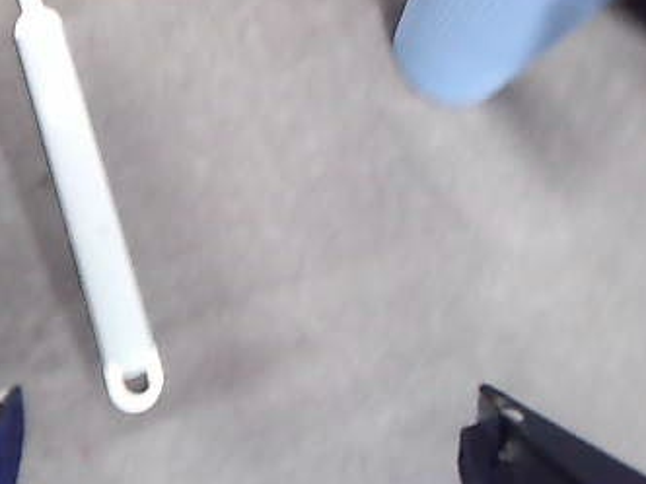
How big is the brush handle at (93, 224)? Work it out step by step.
Physical size ≈ 17.4 cm
Edge pixels: (35, 1), (143, 410)
Size in the image = √((143 - 35)² + (410 - 1)²) = 423 px
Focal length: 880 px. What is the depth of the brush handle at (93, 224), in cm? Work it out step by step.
Depth = focal length × physical size / size in the image = 880 × 17.4 / 423 = 36.2 cm
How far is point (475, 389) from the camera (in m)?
0.36
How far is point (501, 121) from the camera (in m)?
0.42
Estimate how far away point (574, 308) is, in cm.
38.9
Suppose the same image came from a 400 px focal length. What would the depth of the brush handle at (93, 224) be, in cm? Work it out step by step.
Depth = focal length × physical size / size in the image = 400 × 17.4 / 423 = 16.5 cm
